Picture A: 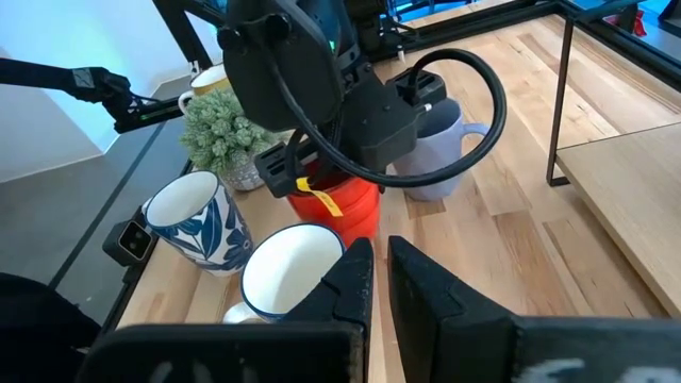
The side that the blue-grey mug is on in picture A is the left.
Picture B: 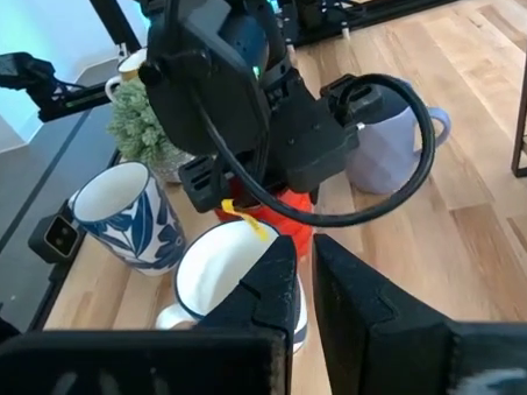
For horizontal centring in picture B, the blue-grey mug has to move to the right.
